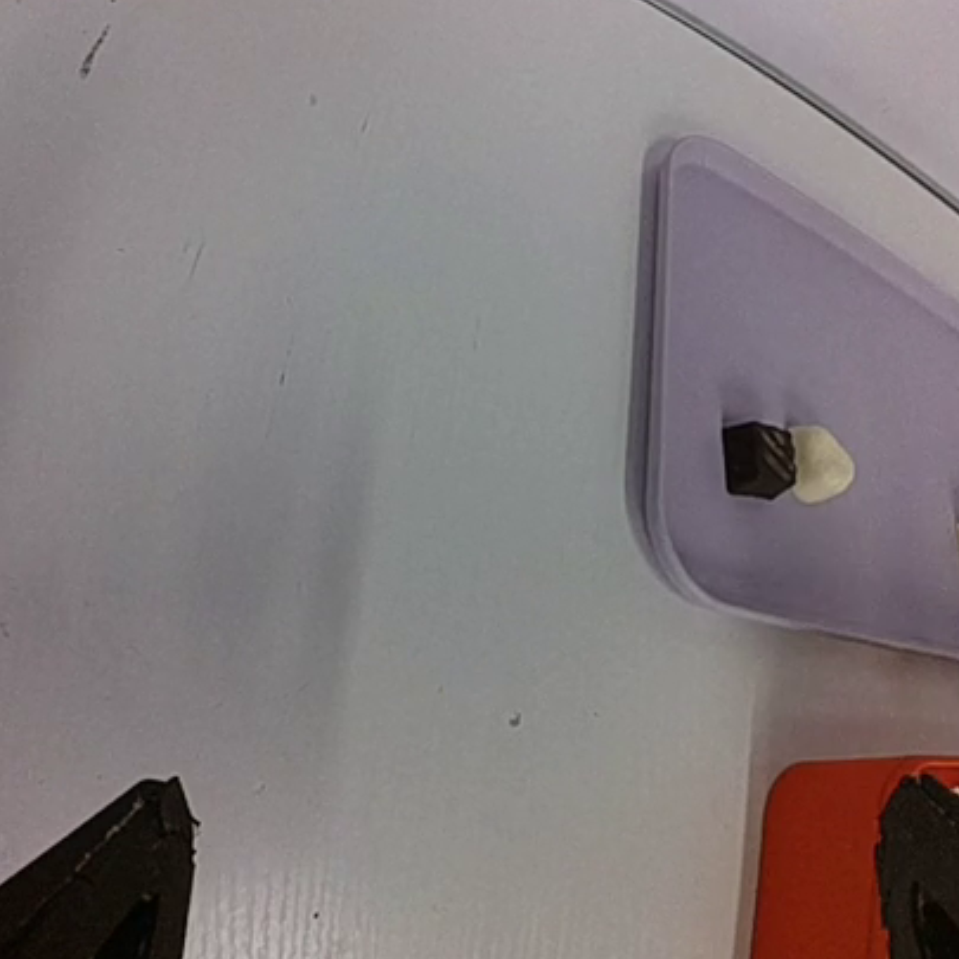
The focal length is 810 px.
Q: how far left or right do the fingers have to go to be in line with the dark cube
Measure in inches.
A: 3.3 inches to the right
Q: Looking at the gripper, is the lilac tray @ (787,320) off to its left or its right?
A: right
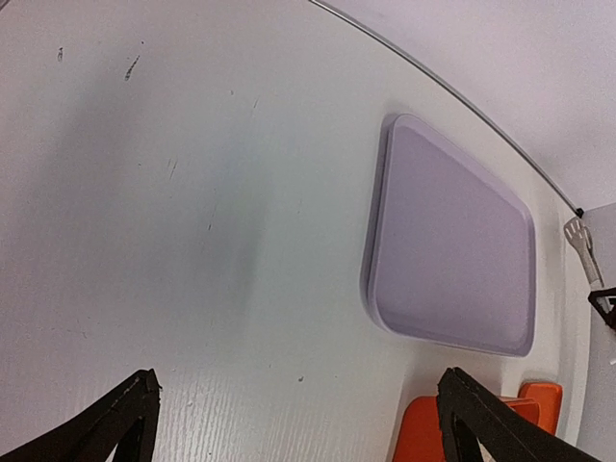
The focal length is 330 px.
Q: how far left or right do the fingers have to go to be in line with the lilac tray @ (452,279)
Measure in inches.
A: 6.2 inches to the right
